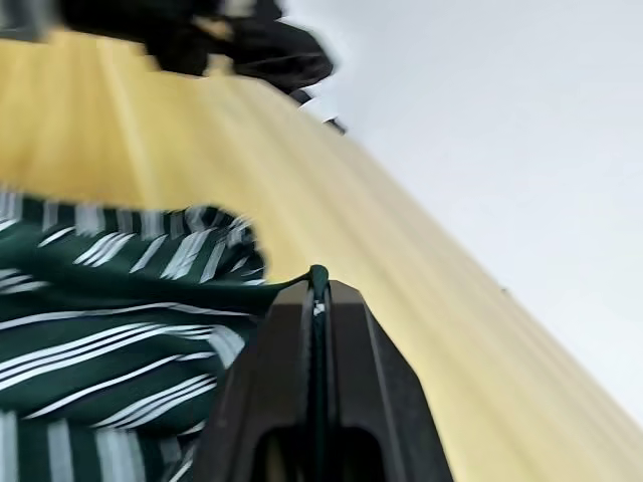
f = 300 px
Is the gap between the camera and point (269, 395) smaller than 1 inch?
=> Nope.
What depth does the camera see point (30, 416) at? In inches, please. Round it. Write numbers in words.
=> Four inches.
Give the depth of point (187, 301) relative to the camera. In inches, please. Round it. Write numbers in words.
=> Seven inches.
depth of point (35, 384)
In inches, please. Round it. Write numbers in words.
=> Five inches.
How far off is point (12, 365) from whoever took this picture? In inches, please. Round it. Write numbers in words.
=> Five inches.
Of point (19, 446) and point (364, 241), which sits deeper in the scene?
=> Point (364, 241).
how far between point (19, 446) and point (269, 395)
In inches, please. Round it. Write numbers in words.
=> Four inches.
